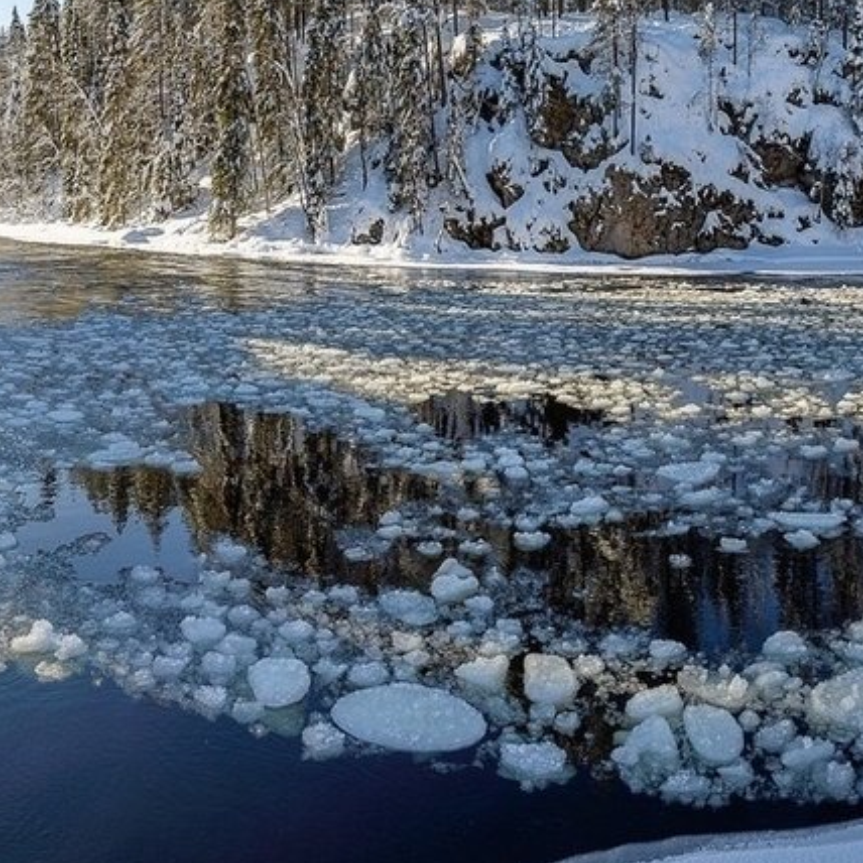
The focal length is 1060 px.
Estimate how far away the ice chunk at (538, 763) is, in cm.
486.7
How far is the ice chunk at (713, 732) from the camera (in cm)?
504.3
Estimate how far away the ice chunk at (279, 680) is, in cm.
559.8
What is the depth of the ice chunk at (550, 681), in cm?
559.0
